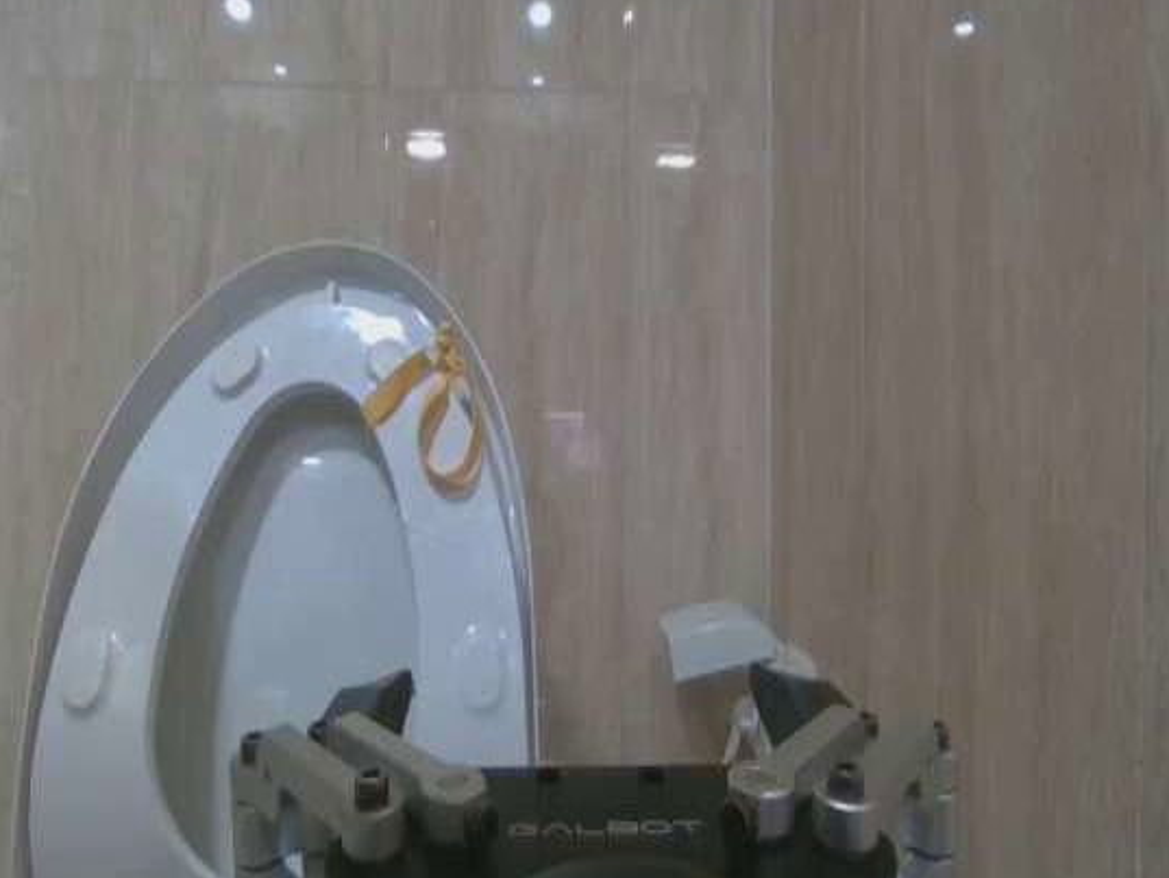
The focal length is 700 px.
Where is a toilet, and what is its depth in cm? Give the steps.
Location: (268, 552)
Opposite edges: (42, 615), (532, 615)
Size in the image = 532 - 42 = 490 px
Physical size ≈ 38.4 cm
Distance from the camera = focal length · physical size / size in the image = 700 · 38.4 / 490 = 54.9 cm
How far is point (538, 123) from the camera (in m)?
0.879
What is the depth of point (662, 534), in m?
0.843
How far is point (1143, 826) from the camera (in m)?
0.313
